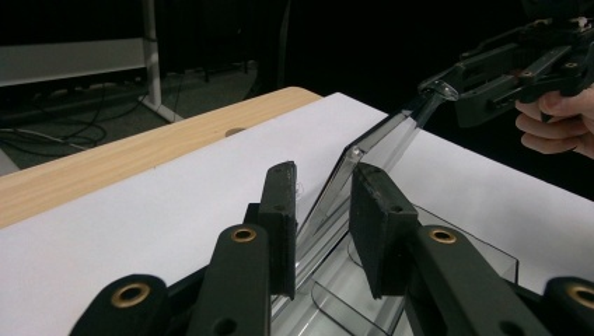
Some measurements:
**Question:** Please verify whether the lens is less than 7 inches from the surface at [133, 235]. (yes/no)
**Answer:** no

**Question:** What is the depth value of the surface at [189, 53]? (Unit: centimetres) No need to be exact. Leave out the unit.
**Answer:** 222

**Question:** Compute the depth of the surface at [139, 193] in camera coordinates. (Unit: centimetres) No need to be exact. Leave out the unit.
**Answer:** 29

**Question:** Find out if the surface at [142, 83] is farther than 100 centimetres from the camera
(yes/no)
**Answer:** yes

